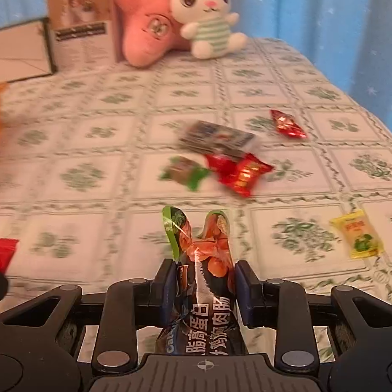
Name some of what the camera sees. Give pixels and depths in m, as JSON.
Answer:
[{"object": "long dark snack packet", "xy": [202, 267], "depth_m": 0.132}]

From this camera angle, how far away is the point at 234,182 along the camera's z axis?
0.891 feet

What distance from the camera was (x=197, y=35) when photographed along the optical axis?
52.3 cm

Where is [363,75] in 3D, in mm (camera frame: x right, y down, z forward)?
(466, -336, 743)

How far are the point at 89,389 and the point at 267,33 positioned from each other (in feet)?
2.722

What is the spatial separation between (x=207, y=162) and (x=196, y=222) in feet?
0.211

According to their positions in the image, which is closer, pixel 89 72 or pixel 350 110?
pixel 350 110

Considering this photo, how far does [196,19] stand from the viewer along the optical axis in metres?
0.509

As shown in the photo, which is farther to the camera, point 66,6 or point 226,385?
point 66,6

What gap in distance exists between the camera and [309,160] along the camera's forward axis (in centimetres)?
31.1

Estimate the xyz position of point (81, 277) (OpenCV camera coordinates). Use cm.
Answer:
(-8.4, 6.0, 21.5)

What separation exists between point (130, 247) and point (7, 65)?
566 millimetres

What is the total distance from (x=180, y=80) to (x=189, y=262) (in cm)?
40.2

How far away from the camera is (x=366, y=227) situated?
0.220 metres

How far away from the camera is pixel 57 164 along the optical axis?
0.325 metres

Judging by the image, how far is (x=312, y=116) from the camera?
381 mm

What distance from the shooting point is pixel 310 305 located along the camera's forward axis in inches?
3.34

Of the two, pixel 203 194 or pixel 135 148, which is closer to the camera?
pixel 203 194
